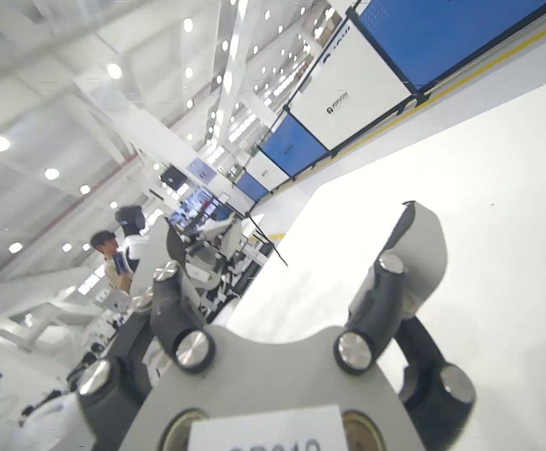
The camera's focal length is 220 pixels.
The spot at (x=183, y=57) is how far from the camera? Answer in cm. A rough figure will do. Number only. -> 429
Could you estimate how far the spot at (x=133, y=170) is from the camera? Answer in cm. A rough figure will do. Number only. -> 534
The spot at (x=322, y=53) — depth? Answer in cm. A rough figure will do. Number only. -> 205
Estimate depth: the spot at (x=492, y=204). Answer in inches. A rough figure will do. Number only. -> 9
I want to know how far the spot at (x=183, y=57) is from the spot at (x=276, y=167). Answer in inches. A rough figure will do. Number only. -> 126
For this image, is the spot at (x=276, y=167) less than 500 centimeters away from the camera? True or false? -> true
